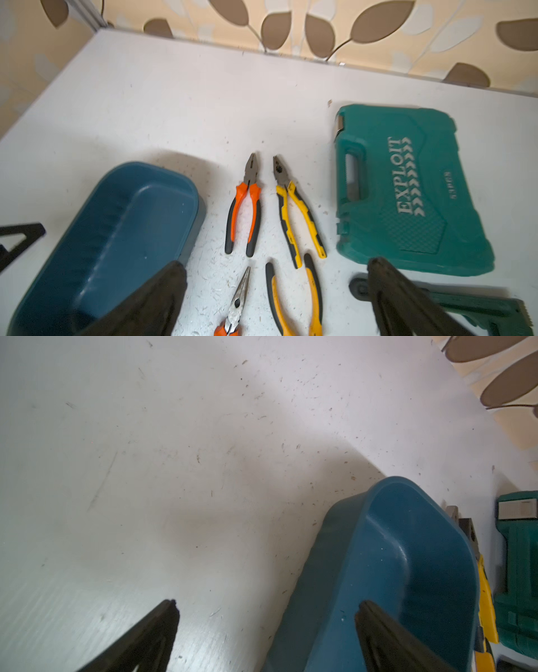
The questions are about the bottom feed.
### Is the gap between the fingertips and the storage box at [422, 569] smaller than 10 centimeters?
Nope

